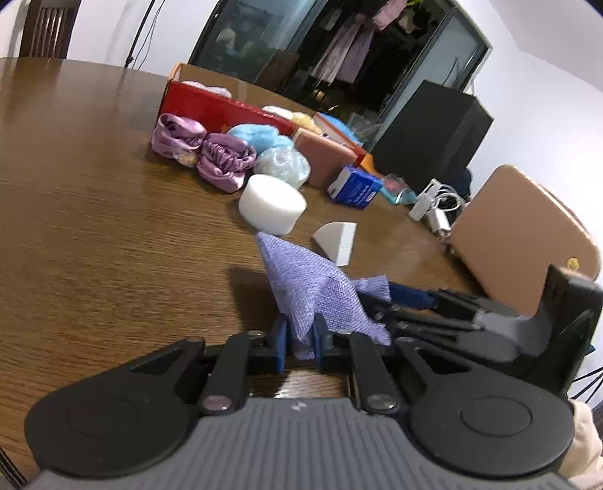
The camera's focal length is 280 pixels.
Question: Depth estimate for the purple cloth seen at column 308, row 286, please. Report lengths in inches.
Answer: 6.3

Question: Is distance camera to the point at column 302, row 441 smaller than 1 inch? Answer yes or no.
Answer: no

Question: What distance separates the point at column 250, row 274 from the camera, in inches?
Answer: 8.1

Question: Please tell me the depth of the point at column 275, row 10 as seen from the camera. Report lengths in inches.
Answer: 56.6

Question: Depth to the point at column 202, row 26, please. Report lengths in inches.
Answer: 51.2

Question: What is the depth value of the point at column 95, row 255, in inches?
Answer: 5.7

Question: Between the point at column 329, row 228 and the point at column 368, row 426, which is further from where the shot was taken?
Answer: point at column 329, row 228

